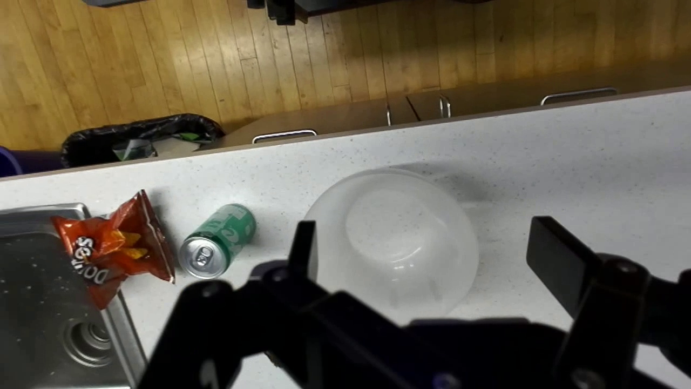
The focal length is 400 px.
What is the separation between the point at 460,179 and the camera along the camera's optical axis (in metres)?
0.48

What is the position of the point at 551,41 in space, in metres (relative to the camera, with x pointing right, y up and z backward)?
(0.594, 0.447, -1.157)

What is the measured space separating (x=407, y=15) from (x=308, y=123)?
0.47 meters

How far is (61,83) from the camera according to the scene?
128.4cm

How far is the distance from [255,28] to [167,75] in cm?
32.3

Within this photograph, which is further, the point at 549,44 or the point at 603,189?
the point at 549,44

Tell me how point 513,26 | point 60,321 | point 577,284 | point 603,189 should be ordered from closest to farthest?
point 577,284, point 603,189, point 60,321, point 513,26

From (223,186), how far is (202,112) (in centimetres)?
88.0

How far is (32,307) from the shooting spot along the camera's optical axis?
23.44 inches

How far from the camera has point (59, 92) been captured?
1.29 metres

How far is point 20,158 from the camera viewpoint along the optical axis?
1.18 metres

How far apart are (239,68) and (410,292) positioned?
3.266 feet

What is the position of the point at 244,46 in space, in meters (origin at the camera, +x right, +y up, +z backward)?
(-0.322, 0.459, -1.222)

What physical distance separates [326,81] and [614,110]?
91.6 centimetres

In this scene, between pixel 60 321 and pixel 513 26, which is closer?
pixel 60 321

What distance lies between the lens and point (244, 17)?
1197mm

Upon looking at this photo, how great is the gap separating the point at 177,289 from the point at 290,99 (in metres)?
0.82

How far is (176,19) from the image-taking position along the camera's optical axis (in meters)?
1.21

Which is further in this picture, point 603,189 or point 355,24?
point 355,24

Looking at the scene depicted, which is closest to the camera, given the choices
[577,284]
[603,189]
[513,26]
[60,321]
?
[577,284]

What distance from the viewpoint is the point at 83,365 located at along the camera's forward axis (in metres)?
0.63

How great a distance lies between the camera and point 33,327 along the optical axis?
23.96 inches

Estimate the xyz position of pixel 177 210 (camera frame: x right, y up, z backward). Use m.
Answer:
(-0.227, -0.020, -0.528)
